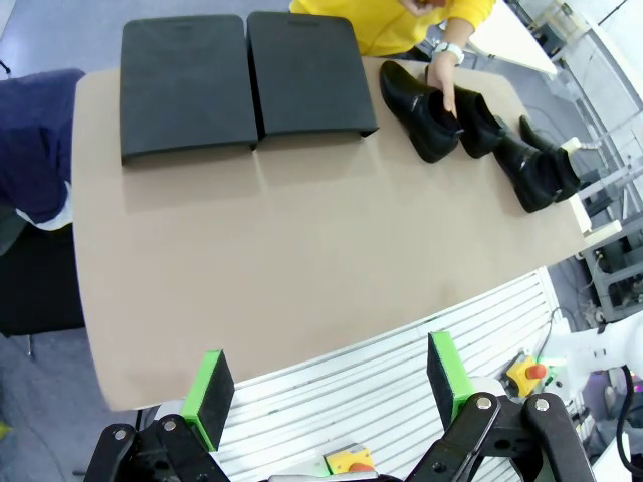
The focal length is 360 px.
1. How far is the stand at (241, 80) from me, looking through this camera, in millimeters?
around 538 millimeters
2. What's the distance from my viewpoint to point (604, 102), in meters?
around 3.024 meters
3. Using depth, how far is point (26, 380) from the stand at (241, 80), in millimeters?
around 1355 millimeters
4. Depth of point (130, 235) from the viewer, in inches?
around 19.3 inches
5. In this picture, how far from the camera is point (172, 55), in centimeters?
around 49.2 centimeters
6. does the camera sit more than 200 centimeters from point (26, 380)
no
